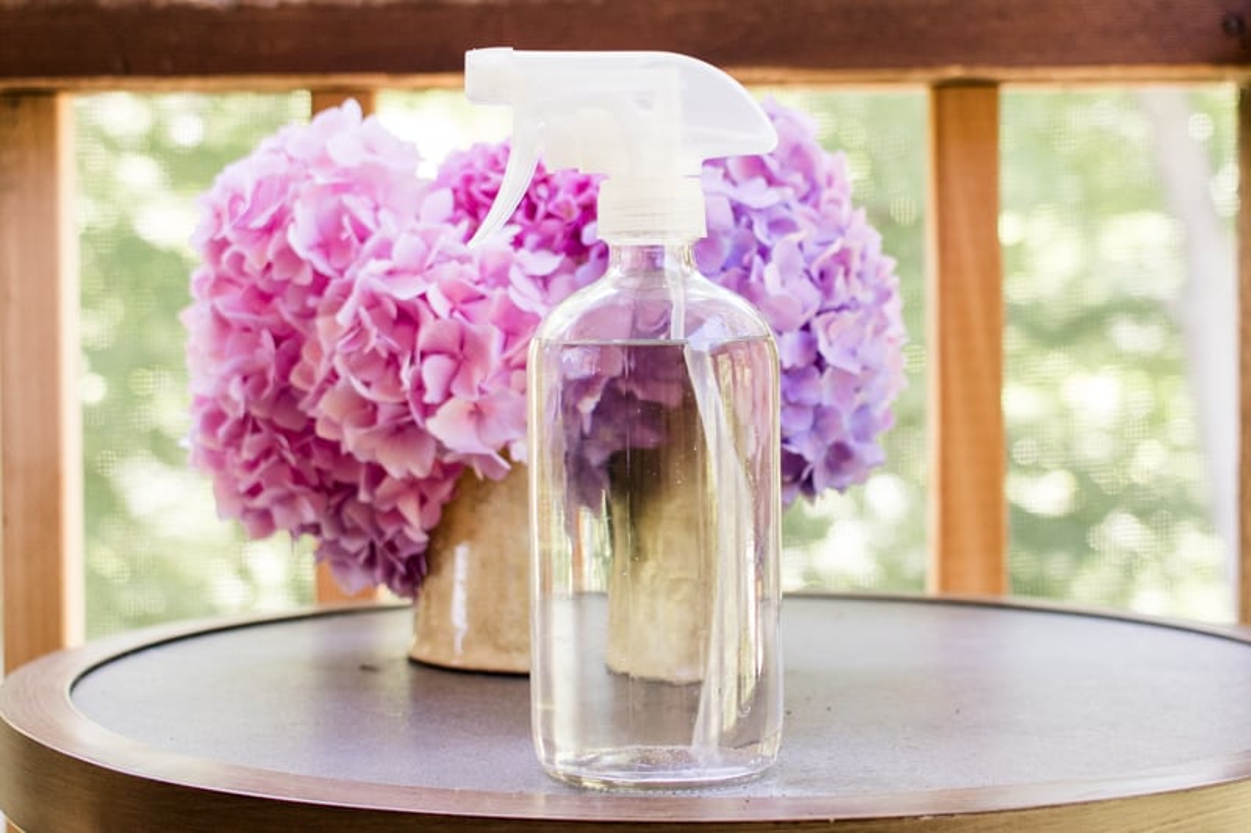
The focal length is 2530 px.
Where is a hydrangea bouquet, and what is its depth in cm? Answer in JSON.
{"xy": [452, 327], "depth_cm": 88.3}
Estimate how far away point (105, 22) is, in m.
1.246
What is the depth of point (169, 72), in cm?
124.9
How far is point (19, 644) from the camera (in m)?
1.279
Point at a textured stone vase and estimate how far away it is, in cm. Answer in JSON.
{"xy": [477, 580], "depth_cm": 93.9}
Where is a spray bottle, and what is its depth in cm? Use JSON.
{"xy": [646, 436], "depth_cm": 77.1}
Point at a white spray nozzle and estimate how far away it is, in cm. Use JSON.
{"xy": [618, 132], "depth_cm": 76.1}
